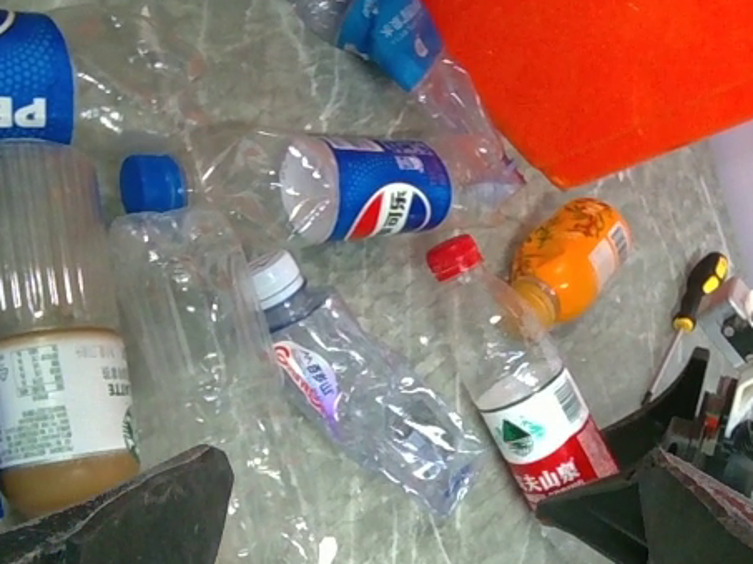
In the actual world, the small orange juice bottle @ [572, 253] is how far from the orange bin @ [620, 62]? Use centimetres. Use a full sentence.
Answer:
The straight-line distance between the small orange juice bottle @ [572, 253] and the orange bin @ [620, 62] is 12.6 centimetres.
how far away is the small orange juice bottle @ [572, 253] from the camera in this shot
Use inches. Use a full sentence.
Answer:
The camera is separated from the small orange juice bottle @ [572, 253] by 19.4 inches.
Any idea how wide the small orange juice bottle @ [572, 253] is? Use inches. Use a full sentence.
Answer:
The real-world width of the small orange juice bottle @ [572, 253] is close to 2.5 inches.
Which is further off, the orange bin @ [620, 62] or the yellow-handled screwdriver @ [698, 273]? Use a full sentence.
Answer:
As for the orange bin @ [620, 62] and the yellow-handled screwdriver @ [698, 273], the farther away is the yellow-handled screwdriver.
